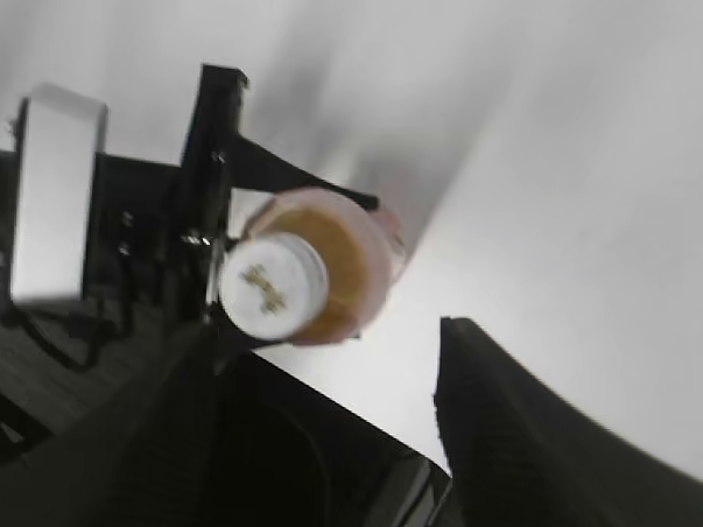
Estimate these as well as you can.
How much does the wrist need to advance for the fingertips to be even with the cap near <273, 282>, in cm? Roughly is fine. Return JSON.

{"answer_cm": 4}

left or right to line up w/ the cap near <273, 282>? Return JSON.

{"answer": "left"}

